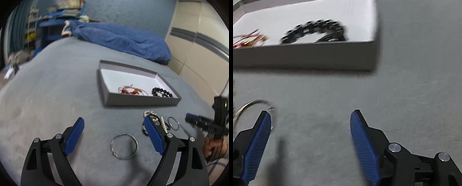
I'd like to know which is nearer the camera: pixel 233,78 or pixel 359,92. Pretty sure it's pixel 359,92.
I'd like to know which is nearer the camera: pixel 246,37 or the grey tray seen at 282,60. Pretty sure it's the grey tray seen at 282,60.
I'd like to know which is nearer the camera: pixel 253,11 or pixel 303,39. Pretty sure it's pixel 303,39.
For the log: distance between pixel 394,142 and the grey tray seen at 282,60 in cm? roughly 13.7 centimetres
